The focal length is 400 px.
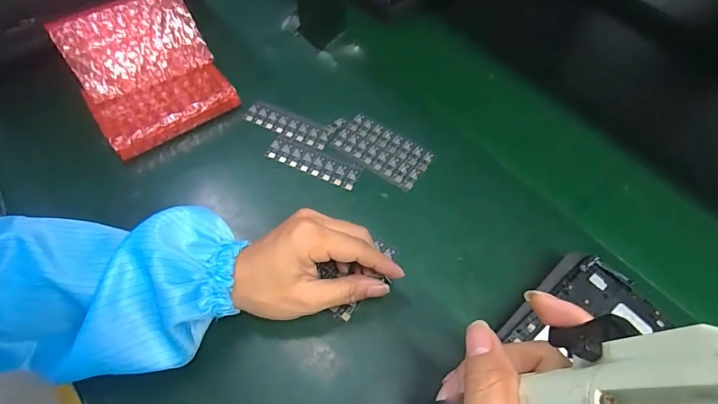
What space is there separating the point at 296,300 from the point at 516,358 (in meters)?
0.147

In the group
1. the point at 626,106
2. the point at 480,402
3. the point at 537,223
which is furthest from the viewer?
the point at 626,106

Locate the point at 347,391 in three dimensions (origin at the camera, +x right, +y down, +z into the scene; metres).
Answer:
(-0.008, 0.141, 0.295)

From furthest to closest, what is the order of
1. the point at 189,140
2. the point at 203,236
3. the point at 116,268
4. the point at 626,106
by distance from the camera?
1. the point at 626,106
2. the point at 189,140
3. the point at 203,236
4. the point at 116,268

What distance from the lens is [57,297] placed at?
27.1 cm

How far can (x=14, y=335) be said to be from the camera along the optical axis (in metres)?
0.281

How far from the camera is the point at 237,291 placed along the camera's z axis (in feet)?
0.905

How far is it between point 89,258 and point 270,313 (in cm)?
12.8

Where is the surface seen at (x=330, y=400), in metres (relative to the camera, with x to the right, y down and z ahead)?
(-0.021, 0.147, 0.293)

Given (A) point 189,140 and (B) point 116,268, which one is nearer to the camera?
(B) point 116,268

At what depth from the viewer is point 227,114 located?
1.391 feet

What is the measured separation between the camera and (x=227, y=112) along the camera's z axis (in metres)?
0.423

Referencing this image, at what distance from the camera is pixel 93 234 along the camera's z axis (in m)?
0.292

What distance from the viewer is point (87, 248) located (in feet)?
0.927

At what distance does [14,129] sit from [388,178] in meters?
0.435

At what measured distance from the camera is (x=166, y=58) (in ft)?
1.359

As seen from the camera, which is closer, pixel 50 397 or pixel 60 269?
pixel 60 269

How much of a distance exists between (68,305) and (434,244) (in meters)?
0.274

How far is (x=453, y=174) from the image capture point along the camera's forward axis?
38.6 cm

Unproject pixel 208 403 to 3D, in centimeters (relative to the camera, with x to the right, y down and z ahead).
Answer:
(-10.9, 14.6, 29.1)

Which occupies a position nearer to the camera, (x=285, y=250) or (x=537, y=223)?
(x=285, y=250)

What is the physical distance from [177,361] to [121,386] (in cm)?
5.3

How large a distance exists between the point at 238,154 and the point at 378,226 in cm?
16.0
